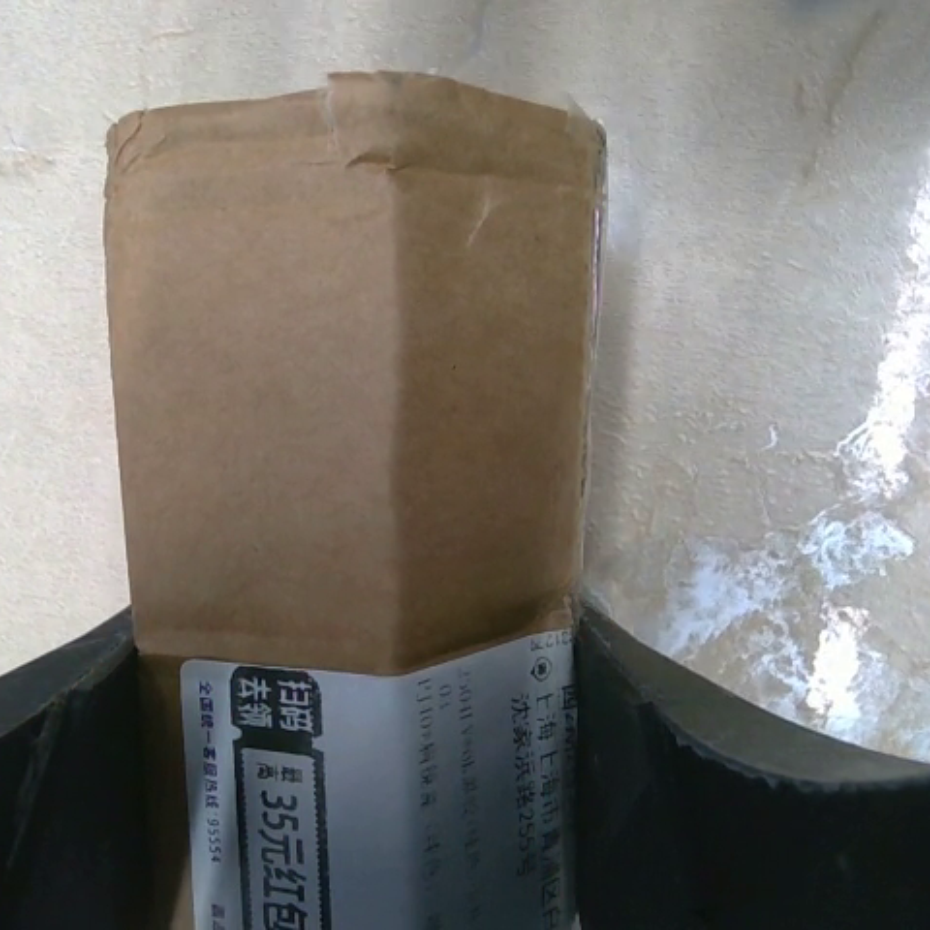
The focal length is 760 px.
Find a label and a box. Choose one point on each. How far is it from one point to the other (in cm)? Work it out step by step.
Label: at (359, 803), depth ≈ 9.5 cm
Box: at (355, 262), depth ≈ 9.1 cm
Offset in the image plane ≈ 6.7 cm
Depth offset = 9.5 - 9.1 = 0.4 cm
Straight-line distance = √(offset in the image plane² + depth offset²) = √(6.7² + 0.4²) = 6.7 cm
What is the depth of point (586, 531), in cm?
17.8
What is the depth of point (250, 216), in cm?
9.4
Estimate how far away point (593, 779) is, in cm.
10.2
